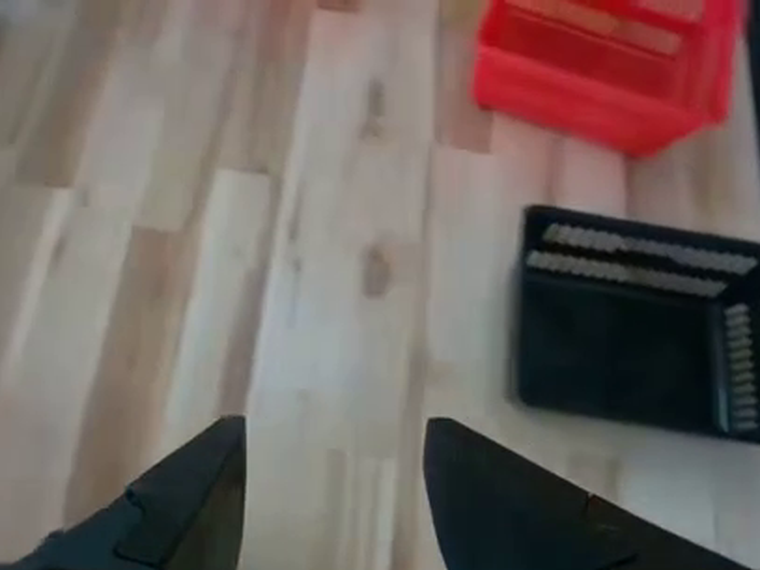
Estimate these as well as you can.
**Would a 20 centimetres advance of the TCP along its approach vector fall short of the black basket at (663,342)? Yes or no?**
Yes

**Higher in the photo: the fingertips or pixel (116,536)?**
The fingertips

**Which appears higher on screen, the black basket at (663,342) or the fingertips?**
The black basket at (663,342)

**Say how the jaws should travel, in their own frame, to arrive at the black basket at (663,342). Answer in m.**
0.215 right, 0.070 down, 0.248 forward

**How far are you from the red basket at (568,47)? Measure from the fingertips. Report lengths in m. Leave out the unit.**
0.439

